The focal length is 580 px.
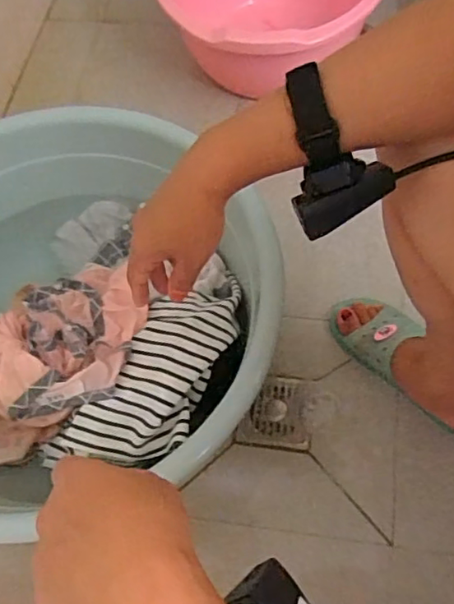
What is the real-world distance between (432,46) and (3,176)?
0.629 m

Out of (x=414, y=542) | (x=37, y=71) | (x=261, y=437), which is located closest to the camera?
(x=414, y=542)

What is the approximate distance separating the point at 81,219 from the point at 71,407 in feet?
1.014

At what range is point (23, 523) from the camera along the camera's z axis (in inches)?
21.60

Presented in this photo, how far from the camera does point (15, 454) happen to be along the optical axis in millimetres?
720

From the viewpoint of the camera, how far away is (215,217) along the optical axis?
1.394ft

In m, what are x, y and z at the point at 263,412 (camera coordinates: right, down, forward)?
(0.051, 0.153, 0.794)

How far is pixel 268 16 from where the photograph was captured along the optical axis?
115.3 centimetres

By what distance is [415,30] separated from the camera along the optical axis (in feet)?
1.176

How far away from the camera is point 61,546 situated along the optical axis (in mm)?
255

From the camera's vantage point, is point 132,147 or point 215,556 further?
point 132,147

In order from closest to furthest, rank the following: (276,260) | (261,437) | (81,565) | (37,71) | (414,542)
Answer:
(81,565), (276,260), (414,542), (261,437), (37,71)

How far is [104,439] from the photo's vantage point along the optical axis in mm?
647

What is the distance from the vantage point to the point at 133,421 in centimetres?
63.8

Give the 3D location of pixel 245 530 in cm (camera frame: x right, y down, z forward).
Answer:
(2.4, 29.0, 72.0)

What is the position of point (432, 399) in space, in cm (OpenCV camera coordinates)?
(25.0, 12.0, 69.3)

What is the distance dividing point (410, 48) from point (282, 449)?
1.754 feet

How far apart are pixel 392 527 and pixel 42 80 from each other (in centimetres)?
95.2

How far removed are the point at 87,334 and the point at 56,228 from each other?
0.250m

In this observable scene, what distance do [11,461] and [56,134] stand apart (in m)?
0.426

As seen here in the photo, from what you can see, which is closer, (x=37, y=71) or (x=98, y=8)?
(x=37, y=71)

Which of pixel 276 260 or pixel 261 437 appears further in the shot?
pixel 261 437

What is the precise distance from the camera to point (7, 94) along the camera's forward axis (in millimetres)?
1067
